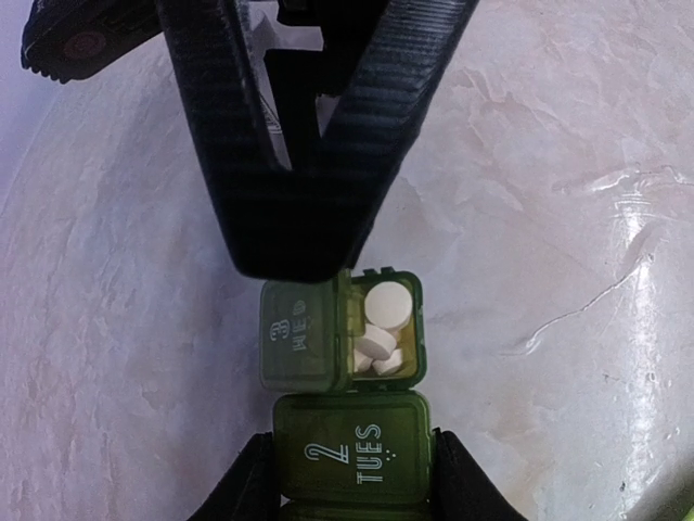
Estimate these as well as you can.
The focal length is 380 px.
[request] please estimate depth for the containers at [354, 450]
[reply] 8.3 centimeters
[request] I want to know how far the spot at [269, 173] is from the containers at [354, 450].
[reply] 6.7 centimeters
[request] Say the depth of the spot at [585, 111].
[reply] 13.8 centimeters
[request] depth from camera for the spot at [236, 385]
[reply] 14.4 centimeters
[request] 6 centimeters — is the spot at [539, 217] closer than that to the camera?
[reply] no
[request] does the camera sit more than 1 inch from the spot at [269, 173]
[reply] yes
